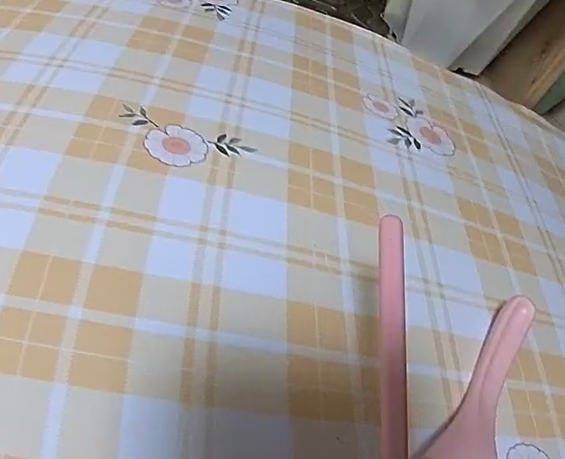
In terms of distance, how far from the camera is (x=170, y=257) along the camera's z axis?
0.196 metres

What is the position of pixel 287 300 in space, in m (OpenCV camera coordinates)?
(0.002, 0.027, 0.200)

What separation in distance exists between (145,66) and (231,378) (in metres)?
0.189

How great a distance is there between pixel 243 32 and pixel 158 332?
24.2 centimetres

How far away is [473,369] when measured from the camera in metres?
0.208

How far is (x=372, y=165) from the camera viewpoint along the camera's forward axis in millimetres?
285

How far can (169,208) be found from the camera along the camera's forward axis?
0.697ft

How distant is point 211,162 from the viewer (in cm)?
24.0

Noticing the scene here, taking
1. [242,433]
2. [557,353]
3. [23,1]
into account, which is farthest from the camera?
[23,1]

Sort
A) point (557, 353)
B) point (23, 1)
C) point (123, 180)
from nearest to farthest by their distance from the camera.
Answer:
point (123, 180), point (557, 353), point (23, 1)

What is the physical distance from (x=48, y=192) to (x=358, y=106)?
20.1cm

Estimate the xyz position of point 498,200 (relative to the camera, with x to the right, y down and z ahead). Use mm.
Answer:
(137, -23, 314)

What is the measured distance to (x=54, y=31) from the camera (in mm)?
277

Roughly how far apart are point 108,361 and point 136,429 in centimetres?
2.5

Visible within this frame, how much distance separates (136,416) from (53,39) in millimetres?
229

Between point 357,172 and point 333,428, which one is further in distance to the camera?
point 357,172

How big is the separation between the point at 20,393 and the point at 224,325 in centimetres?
7.6

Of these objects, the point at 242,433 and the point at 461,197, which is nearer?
the point at 242,433

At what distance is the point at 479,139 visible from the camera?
365mm

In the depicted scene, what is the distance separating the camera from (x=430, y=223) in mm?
269

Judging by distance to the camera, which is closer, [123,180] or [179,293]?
[179,293]

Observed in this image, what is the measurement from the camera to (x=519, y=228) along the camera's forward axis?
0.303 meters

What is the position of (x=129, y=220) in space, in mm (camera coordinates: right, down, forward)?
(-61, -6, 201)
